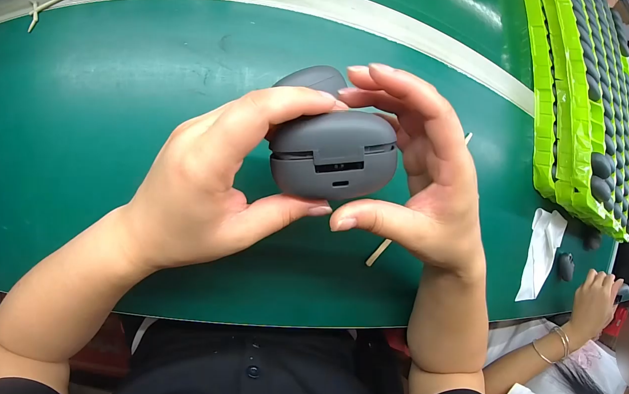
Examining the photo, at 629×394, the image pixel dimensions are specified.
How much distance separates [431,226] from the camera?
6.90 inches

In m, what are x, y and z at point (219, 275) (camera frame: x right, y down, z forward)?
(-0.082, 0.067, 0.251)

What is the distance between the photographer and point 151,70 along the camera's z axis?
0.217 metres

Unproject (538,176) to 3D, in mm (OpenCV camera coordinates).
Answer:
(320, -44, 350)

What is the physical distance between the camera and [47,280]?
0.468ft

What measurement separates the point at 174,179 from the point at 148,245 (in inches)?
1.74

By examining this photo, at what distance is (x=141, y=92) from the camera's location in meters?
0.217

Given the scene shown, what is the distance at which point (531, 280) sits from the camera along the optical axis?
1.271ft

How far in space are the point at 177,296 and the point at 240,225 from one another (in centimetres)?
14.0

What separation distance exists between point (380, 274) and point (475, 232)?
0.434 feet

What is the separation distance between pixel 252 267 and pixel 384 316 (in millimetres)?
160

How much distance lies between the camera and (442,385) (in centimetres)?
26.0

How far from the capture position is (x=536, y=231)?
0.375 meters

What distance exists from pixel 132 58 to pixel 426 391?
0.432 metres

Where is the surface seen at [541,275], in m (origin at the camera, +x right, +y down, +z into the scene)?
(0.385, 0.105, 0.394)

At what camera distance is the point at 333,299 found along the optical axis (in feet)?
0.953

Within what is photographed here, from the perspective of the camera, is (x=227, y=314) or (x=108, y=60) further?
(x=227, y=314)

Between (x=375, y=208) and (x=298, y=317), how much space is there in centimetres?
16.2

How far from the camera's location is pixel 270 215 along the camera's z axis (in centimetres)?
16.7
